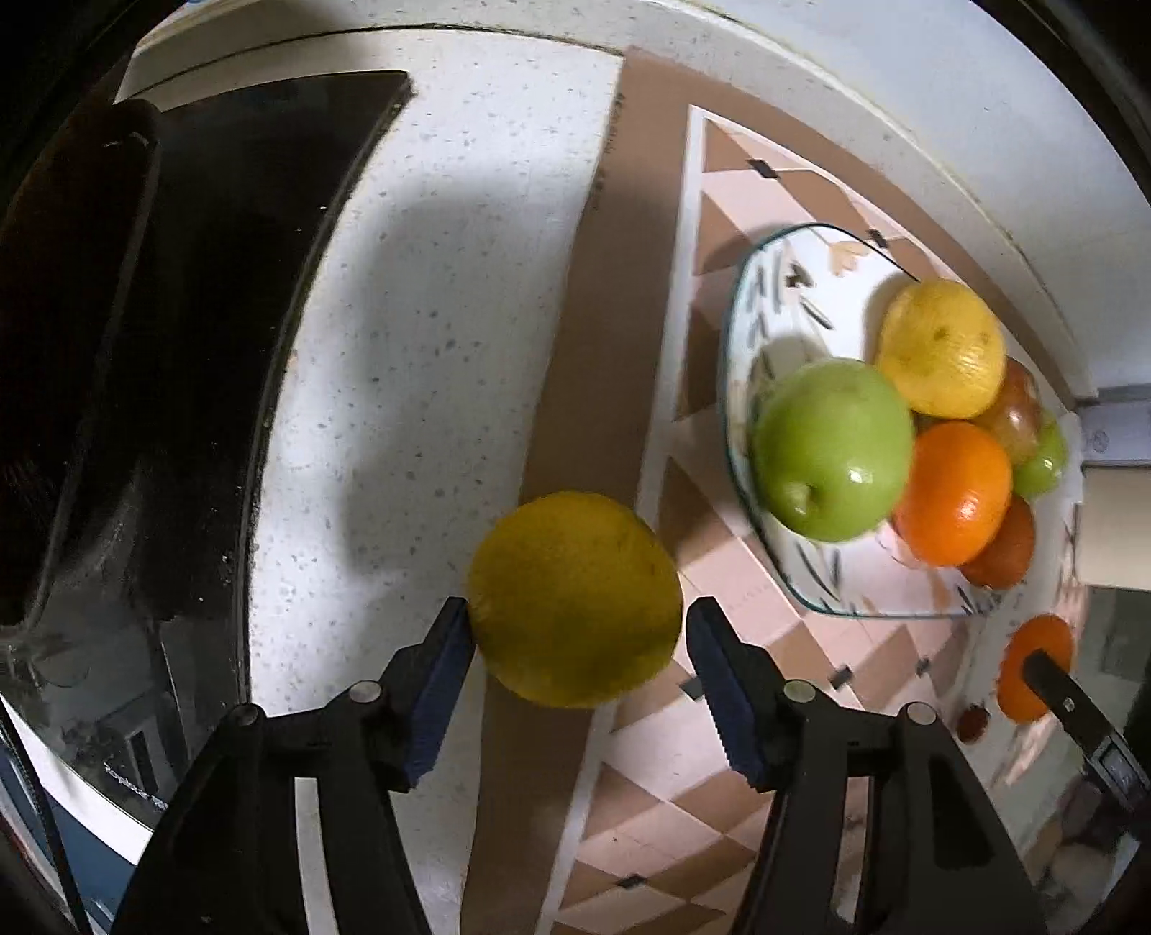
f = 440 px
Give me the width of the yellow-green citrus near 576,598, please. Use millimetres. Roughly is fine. approximately 54 mm
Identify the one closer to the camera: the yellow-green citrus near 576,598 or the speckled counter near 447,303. the yellow-green citrus
